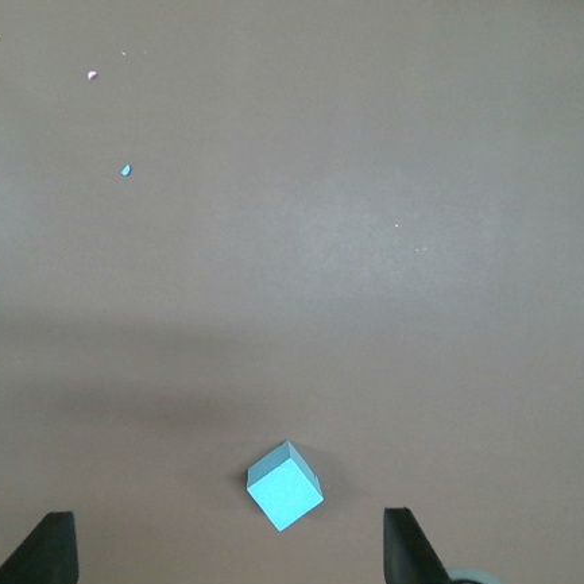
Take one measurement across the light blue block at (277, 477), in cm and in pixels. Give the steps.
True size ≈ 7.6 cm
Opposite edges: (263, 457), (304, 514)
Size in pixels = √((304 − 263)² + (514 − 457)²) = 70 px
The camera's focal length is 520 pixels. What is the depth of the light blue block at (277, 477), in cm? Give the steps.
Depth = focal length × true size / size in pixels = 520 × 7.6 / 70 = 56.5 cm
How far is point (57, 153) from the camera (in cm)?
57.4
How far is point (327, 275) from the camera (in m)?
0.583
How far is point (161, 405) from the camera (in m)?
0.598
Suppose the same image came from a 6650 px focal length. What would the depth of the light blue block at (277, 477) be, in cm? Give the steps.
Depth = focal length × true size / size in pixels = 6650 × 7.6 / 70 = 722.0 cm
